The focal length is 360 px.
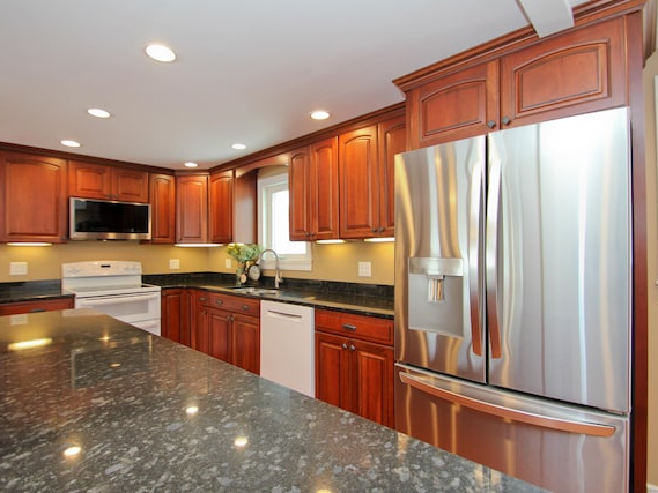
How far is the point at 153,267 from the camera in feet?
14.2

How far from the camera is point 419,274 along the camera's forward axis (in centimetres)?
182

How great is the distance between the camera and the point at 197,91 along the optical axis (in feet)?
7.09

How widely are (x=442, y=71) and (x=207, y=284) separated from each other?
11.4ft

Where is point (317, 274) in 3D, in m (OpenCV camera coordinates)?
(-0.11, 0.26, 3.41)

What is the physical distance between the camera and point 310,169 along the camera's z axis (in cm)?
299

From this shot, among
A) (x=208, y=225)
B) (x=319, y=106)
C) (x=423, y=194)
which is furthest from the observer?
(x=208, y=225)

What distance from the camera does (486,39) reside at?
65.9 inches

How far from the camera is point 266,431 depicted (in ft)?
2.02

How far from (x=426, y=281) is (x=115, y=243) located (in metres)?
3.68

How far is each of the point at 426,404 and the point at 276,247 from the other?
2448 mm

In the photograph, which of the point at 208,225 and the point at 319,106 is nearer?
the point at 319,106

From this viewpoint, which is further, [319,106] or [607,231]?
[319,106]

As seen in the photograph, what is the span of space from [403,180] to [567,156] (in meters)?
0.72

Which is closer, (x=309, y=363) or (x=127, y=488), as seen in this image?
(x=127, y=488)

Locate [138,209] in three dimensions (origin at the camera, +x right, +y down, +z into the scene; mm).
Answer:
(-2071, -401, 3883)

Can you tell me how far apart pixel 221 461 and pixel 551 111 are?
1.73 meters

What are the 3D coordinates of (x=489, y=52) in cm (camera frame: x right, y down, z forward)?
(74, -90, 170)

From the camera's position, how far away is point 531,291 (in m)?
1.49

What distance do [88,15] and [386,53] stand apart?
4.28ft

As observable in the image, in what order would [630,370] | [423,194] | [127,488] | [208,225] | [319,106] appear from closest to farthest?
1. [127,488]
2. [630,370]
3. [423,194]
4. [319,106]
5. [208,225]

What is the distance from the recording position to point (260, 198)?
13.2 ft

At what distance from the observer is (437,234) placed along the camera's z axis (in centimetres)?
176
